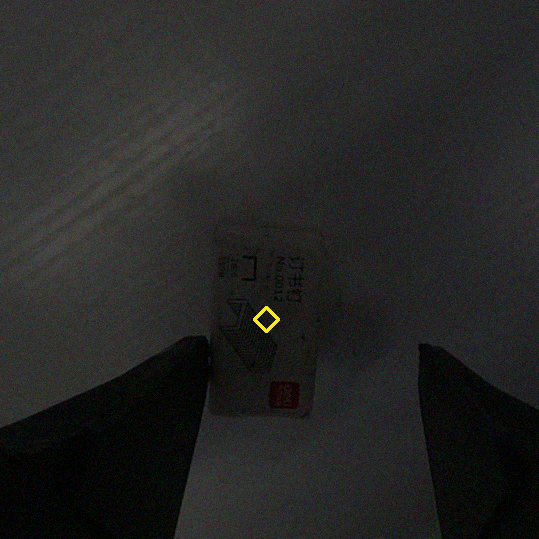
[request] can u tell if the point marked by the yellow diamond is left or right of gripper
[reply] Confirmed: left.
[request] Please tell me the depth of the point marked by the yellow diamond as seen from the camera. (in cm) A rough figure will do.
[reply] About 14cm from the camera.
